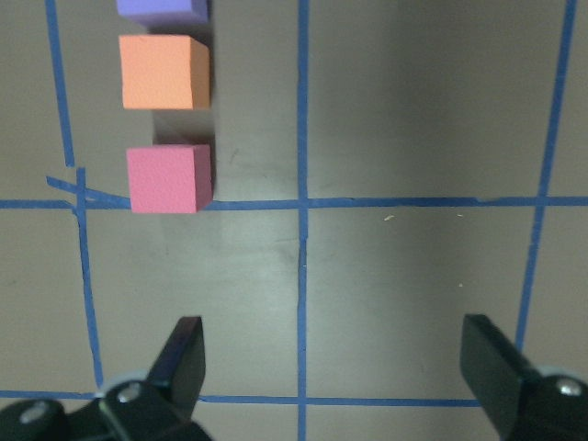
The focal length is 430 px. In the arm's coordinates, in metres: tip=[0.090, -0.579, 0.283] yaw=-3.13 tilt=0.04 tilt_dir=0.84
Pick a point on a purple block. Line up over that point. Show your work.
Purple block: pixel (175, 16)
Going straight down, the gripper lands at: (326, 191)
Error right in the image ≈ -0.126 m
Error up in the image ≈ 0.158 m
Image right, in the arm's axes = (cos(yaw), sin(yaw)) = (cos(-3.13), sin(-3.13)) = (-1.000, -0.012)
Image up, in the arm's axes = (-sin(yaw), cos(yaw)) = (0.012, -1.000)
Move = error right · image right + error up · image up = -0.126 · (-1.000, -0.012) + 0.158 · (0.012, -1.000) = (0.128, -0.156) m
New position = tip + move = (0.090, -0.579) + (0.128, -0.156) = (0.218, -0.735) m
Length of the move = √(0.128² + (-0.156)²) = 0.202 m
Already lined up (within 0.02 m)? 0.202 ≥ 0.02, so no
